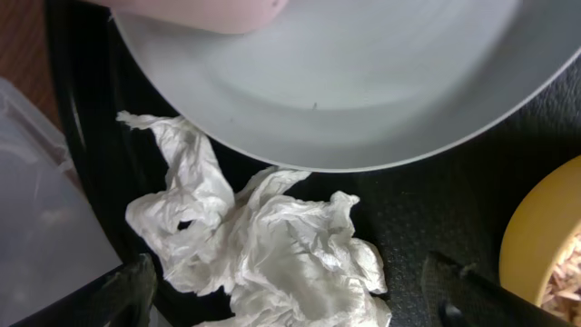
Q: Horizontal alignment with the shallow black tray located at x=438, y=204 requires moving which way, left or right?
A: Confirmed: right.
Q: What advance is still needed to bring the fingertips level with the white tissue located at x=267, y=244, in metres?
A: The white tissue located at x=267, y=244 is 0.02 metres ahead.
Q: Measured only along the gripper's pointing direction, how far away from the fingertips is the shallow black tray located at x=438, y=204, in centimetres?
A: About 4 centimetres, forward only.
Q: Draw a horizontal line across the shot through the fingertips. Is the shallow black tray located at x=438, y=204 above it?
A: Yes.
